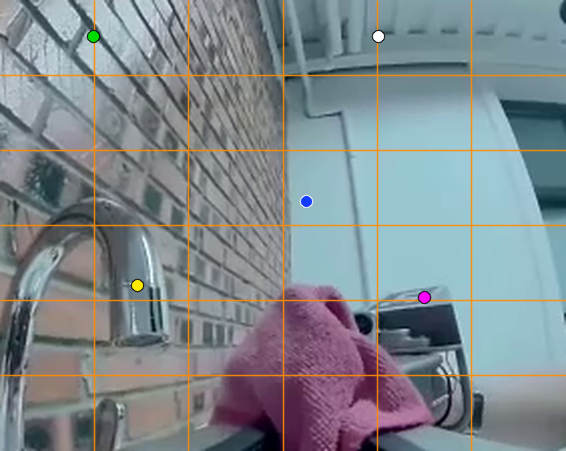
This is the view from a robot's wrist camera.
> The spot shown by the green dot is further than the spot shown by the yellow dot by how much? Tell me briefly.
Estimated 21.9 cm.
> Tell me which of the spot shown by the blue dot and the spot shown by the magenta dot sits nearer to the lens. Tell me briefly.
Should be the spot shown by the magenta dot.
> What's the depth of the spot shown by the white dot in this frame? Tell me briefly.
Somewhere near 197.9 cm.
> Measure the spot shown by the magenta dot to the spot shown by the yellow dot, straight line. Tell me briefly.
Best guess: 19.7 cm.
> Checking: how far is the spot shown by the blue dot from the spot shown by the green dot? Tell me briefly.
Best guess: 144.6 cm.
